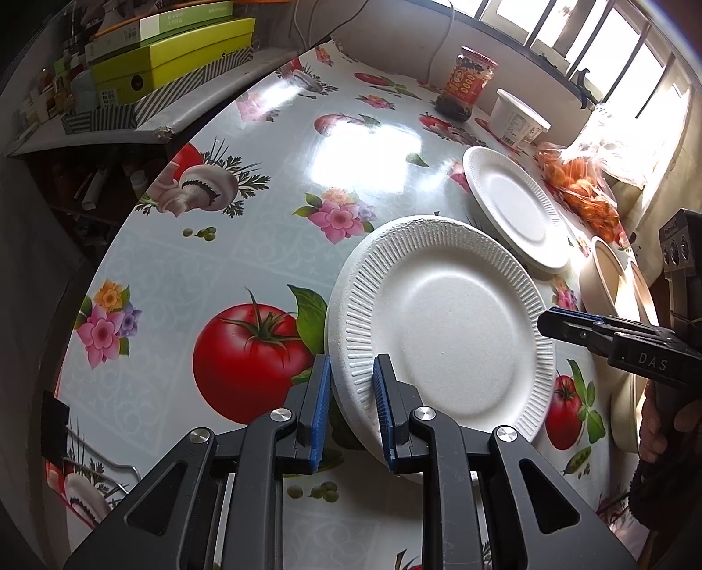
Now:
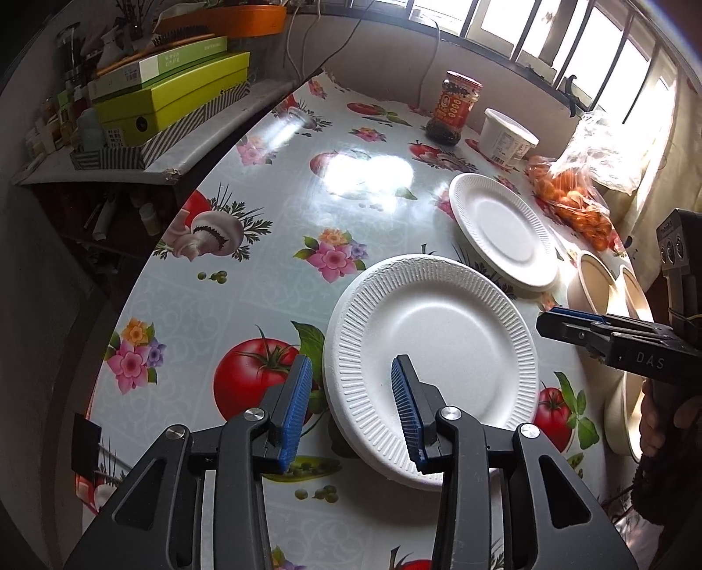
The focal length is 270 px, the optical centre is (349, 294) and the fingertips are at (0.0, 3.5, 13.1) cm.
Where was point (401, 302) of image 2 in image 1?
[416, 268]
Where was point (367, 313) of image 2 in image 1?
[379, 278]
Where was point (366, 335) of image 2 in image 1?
[378, 304]
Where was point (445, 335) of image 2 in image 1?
[462, 309]
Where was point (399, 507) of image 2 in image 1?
[407, 506]
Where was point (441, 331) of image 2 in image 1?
[458, 304]
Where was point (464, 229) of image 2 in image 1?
[479, 200]
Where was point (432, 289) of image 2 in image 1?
[450, 257]
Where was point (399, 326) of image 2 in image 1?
[413, 295]
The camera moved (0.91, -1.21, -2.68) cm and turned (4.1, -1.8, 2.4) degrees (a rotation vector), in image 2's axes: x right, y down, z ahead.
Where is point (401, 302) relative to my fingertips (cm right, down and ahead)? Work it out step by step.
In image 1: (416, 268)
Lens distortion: small
Corrected for the turn = (416, 268) rotated by (-4.1, 1.8, -2.4) degrees = (424, 284)
Parallax in x = 424 - 401 = 23 px
Pixels from centre = 424 - 349 = 75 px
Depth = (focal length * move right - pixels from centre * move ahead) / parallax = (270 * 0.91 - 75 * (-2.68)) / 23 = (245.7 - (-201)) / 23 = 446.7 / 23 = 19.4 cm
Right of the camera = (x - centre x) * depth / focal length = (401 - 349) * 19.4 / 270 = 3.7 cm
Down from the camera = (y - centre y) * depth / focal length = (302 - 294) * 19.4 / 270 = 0.6 cm
From the fingertips = (right, down, depth) - fingertips = (3.7, 0.6, 19.4) - (0.0, 3.5, 13.1) = (3.7, -2.9, 6.3) cm
Between the fingers? no
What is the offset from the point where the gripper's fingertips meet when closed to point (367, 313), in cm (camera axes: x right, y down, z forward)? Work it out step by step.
In image 1: (379, 278)
Lens distortion: small
Corrected for the turn = (379, 278) rotated by (-4.1, 1.8, -2.4) degrees = (387, 296)
Parallax in x = 387 - 367 = 20 px
Pixels from centre = 387 - 349 = 38 px
Depth = (focal length * move right - pixels from centre * move ahead) / parallax = (270 * 0.91 - 38 * (-2.68)) / 20 = (245.7 - (-101.84)) / 20 = 347.54 / 20 = 17.4 cm
Right of the camera = (x - centre x) * depth / focal length = (367 - 349) * 17.4 / 270 = 1.2 cm
Down from the camera = (y - centre y) * depth / focal length = (313 - 294) * 17.4 / 270 = 1.2 cm
From the fingertips = (right, down, depth) - fingertips = (1.2, 1.2, 17.4) - (0.0, 3.5, 13.1) = (1.2, -2.3, 4.3) cm
Between the fingers? no
